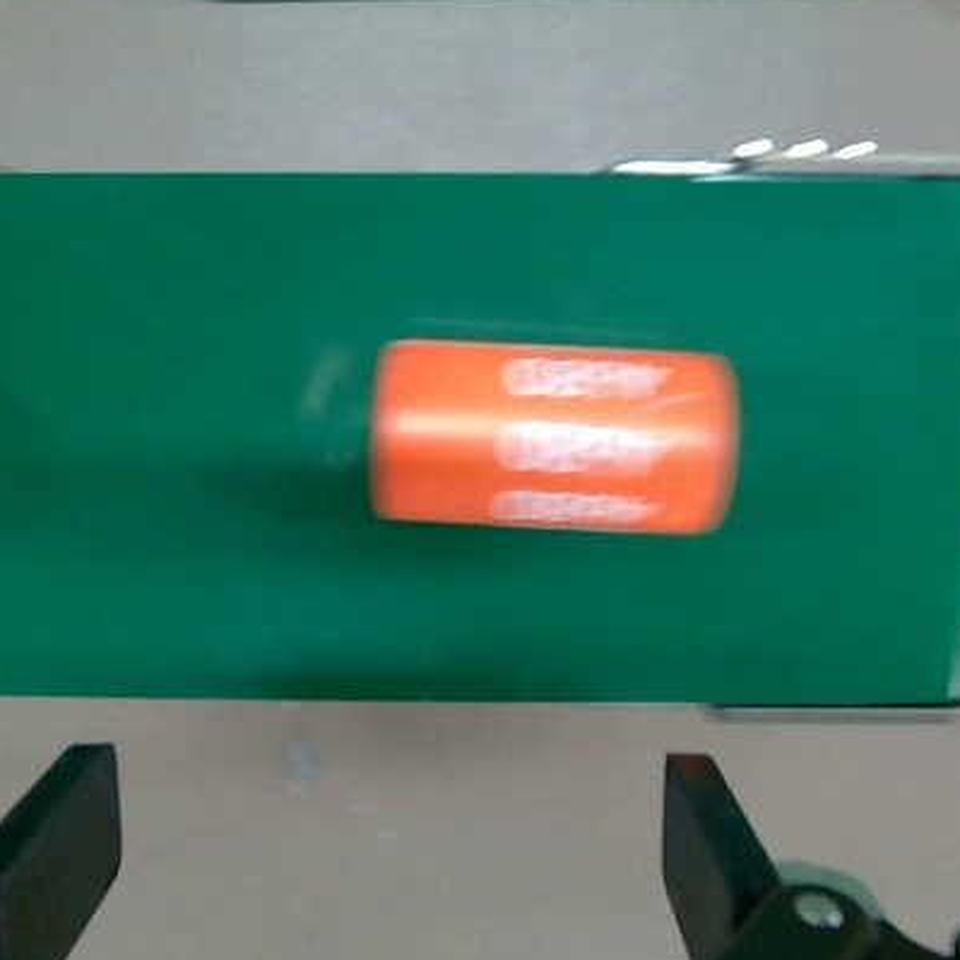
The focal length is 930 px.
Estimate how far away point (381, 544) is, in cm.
26.2
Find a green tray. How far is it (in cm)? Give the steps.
Pixel: (135, 354)
Edge pixels: (351, 176), (351, 696)
Apparent span = 696 - 176 = 520 px
True span ≈ 14.5 cm
Distance from the camera = focal length × true span / apparent span = 930 × 14.5 / 520 = 25.9 cm
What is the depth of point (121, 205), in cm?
24.9
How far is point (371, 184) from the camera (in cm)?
24.8
